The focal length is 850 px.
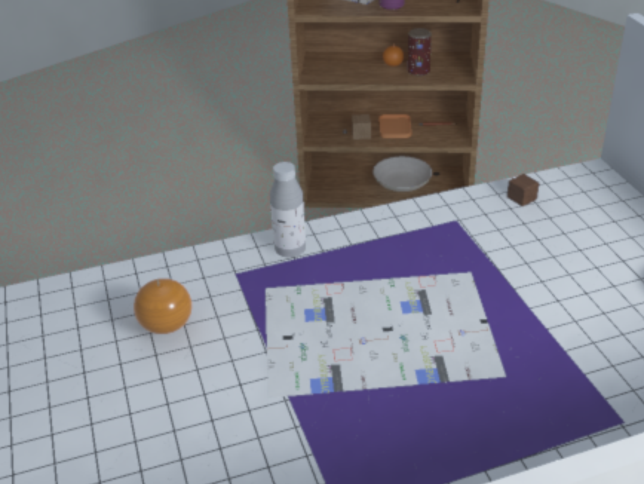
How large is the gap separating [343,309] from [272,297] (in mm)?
104

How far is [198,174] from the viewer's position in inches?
113.04

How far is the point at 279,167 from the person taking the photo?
3.940 ft

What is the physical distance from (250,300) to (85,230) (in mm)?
1577

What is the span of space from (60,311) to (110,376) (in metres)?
0.16

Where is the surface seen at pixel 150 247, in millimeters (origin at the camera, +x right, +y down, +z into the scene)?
(-509, 16, 2552)

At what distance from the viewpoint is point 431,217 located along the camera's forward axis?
4.375ft

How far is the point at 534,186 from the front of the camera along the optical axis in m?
1.34

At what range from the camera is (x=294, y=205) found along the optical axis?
3.982 ft

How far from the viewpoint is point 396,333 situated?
1121mm

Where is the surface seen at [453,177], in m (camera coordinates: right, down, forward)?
(0.432, -0.212, 2.765)

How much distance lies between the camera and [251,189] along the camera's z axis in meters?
2.79

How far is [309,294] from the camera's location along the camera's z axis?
1.19m

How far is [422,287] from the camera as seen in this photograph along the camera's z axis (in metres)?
1.20

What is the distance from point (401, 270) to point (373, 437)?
313 millimetres

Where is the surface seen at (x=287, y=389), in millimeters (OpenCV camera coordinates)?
(-43, 183, 1048)
